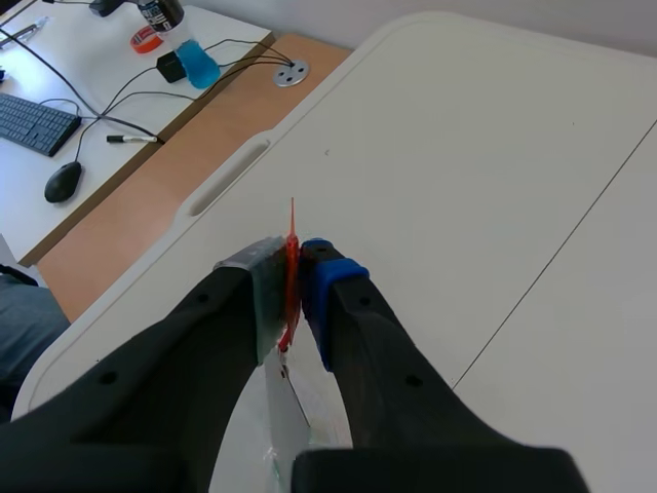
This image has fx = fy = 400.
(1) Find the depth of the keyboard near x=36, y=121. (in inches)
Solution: around 38.5 in
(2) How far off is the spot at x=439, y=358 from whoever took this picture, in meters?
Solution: around 0.249 m
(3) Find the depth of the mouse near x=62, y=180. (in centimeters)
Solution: around 80.7 cm
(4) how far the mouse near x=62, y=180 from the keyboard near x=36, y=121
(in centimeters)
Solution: around 30.4 cm
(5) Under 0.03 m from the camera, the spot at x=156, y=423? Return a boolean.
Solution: false
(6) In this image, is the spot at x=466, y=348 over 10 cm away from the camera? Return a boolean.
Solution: true
